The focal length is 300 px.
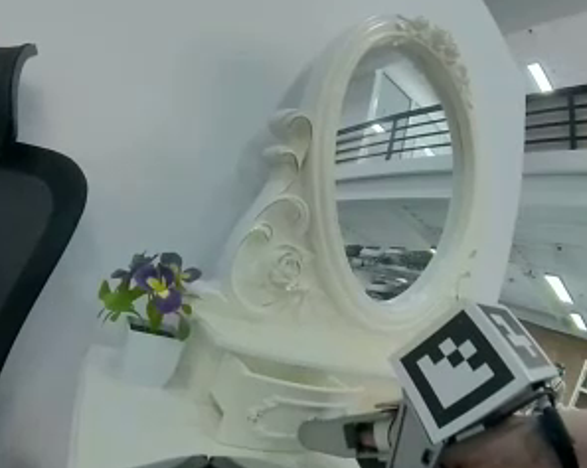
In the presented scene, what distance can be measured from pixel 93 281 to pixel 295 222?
32.0 centimetres

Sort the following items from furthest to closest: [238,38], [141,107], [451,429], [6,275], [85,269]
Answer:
[238,38] → [141,107] → [85,269] → [6,275] → [451,429]

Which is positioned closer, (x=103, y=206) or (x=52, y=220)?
(x=52, y=220)

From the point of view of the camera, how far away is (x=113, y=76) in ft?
1.34

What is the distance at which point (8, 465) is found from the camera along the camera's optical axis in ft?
0.78

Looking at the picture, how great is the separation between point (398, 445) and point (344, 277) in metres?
0.36

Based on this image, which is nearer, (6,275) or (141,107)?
(6,275)

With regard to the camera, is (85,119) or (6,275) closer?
(6,275)

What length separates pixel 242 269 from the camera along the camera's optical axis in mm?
420

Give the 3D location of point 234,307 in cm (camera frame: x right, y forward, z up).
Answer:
(-8.3, 41.5, -10.4)

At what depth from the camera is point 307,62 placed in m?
0.60

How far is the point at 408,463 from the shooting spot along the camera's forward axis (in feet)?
0.49

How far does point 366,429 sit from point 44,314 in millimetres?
442

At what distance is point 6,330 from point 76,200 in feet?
0.55

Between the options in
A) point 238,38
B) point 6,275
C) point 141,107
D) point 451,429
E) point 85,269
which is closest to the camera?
point 451,429

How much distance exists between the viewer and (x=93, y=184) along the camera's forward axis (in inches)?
15.19

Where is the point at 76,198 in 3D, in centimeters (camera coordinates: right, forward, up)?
(-24.0, 28.6, 5.3)

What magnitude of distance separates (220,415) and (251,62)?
573 mm

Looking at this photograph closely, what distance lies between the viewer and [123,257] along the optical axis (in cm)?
40.3

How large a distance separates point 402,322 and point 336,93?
45.0cm

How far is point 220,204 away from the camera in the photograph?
493 millimetres

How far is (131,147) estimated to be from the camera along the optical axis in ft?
1.38

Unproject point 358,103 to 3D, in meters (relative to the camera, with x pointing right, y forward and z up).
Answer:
(0.131, 0.599, 0.252)
